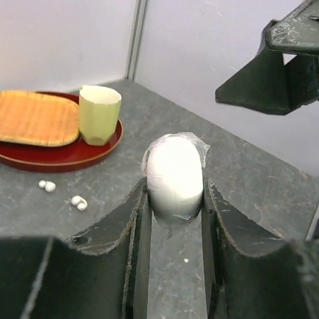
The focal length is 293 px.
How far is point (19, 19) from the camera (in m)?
0.65
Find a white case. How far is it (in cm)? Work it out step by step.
Pixel: (175, 174)
Opposite edges: (147, 179), (202, 187)
Size in pixels = √((202 - 147)² + (187 - 179)²) = 56 px
Real size ≈ 2.4 cm
Distance = focal length · real size / size in pixels = 293 · 2.4 / 56 = 12.6 cm
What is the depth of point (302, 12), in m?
0.18
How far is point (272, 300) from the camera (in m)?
0.05
